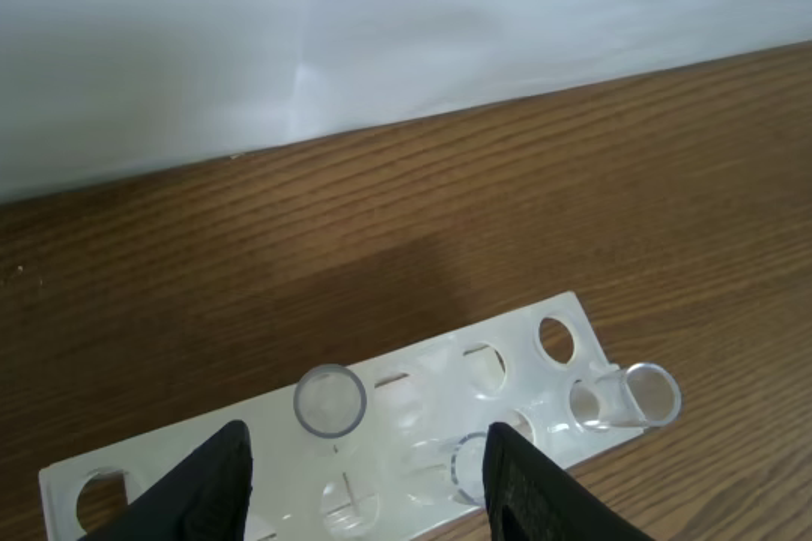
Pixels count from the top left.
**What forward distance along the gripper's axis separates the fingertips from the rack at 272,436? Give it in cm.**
The rack at 272,436 is 3.5 cm ahead.

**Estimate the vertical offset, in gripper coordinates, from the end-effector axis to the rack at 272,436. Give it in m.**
It's 0.032 m down in the gripper's frame.

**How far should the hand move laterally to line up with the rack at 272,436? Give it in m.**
Probably 0.028 m left.

